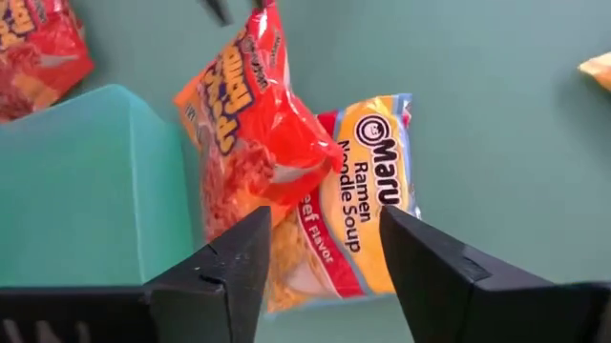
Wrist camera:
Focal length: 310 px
1. Along the direction of approach, how far does the red-orange packet at (254, 124) lie ahead of the tips, in cm?
8.3
2. Along the direction of approach, how far does the yellow Maruchan beef-flavour packet at (368, 191) lie ahead of the tips, in cm?
7.4
3. Is the red-orange packet at (254, 124) located at the right of the gripper, in this picture?
no
4. Side offset from my fingertips to the yellow Maruchan beef-flavour packet at (368, 191), in cm?
right by 2.7
